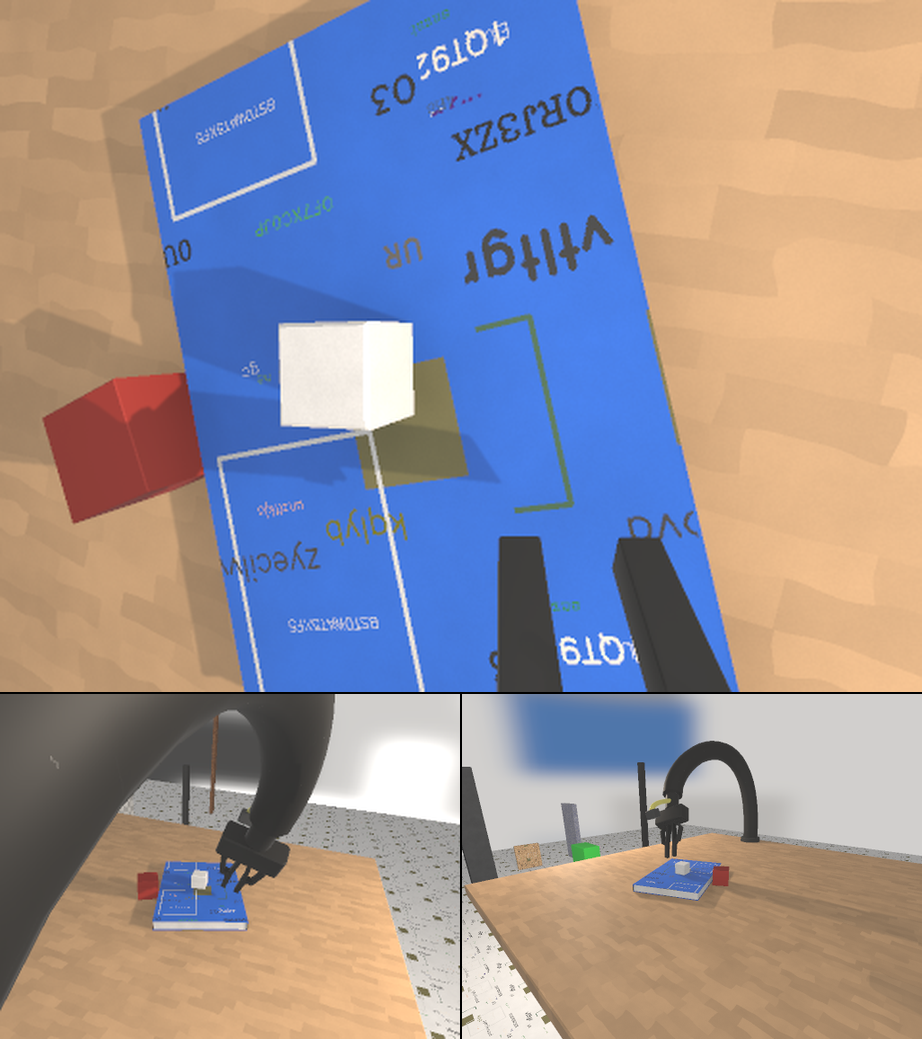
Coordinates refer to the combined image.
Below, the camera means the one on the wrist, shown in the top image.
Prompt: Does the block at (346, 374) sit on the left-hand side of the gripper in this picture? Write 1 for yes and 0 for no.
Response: 1

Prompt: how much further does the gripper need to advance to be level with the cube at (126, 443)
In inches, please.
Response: 2.2 in forward.

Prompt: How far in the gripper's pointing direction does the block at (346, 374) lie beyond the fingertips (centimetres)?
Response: That'd be 3.5 cm.

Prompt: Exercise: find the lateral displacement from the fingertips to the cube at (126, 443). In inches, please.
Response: 5.8 in to the left, approximately.

